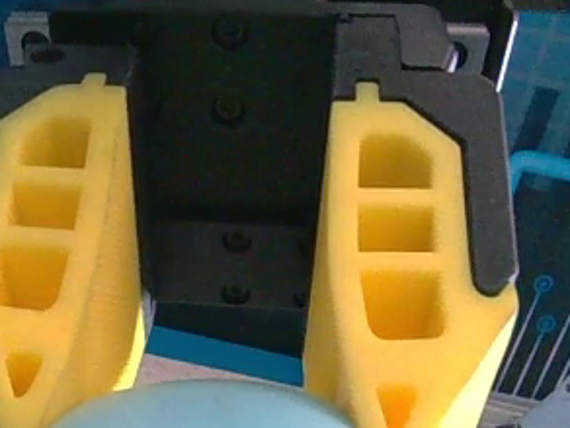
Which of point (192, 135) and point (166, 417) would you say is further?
point (192, 135)

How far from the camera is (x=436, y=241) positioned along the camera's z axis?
10.8 centimetres

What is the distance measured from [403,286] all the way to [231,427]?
3.3 centimetres

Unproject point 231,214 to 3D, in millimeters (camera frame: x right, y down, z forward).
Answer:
(-11, 0, 158)

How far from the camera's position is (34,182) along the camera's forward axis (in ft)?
0.361

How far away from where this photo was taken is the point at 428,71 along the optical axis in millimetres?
126

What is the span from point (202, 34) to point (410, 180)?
4.6 cm

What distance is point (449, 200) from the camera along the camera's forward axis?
0.365 feet

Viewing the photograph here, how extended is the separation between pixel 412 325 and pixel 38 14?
9.5 centimetres

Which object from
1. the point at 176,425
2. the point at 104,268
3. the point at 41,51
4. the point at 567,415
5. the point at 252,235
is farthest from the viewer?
the point at 567,415

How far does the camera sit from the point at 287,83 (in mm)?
142

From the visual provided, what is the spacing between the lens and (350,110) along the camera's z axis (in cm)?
12.0

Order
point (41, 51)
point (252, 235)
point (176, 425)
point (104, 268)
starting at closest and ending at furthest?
point (176, 425)
point (104, 268)
point (41, 51)
point (252, 235)

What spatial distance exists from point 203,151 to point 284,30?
0.028 metres

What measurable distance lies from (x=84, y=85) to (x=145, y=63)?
0.067ft

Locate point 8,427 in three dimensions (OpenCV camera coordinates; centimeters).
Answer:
(-3.4, 2.6, 8.9)

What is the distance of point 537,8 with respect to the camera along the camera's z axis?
240 mm

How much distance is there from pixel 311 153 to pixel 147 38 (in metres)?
0.038

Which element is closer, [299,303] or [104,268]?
[104,268]

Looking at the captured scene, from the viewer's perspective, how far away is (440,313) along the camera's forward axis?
0.102m

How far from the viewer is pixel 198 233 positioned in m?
0.159

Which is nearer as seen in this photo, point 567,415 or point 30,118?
point 30,118

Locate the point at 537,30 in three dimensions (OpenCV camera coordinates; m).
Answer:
(0.201, -0.146, 0.664)
